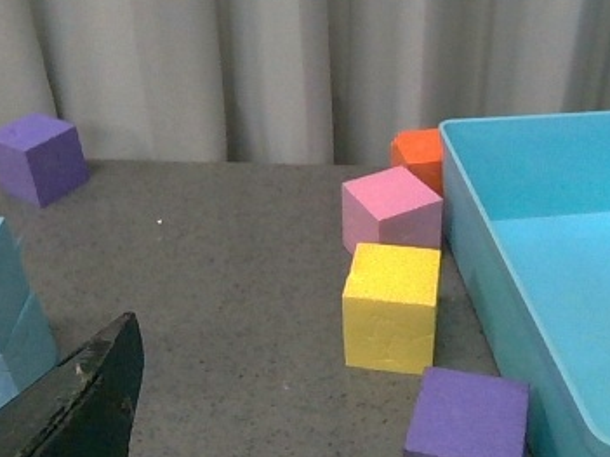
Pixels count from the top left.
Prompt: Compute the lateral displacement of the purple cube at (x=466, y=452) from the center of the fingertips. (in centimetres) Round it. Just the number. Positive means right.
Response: 5

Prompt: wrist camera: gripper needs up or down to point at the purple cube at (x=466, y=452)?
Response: down

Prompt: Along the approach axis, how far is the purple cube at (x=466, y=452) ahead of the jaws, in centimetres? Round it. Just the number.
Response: 15

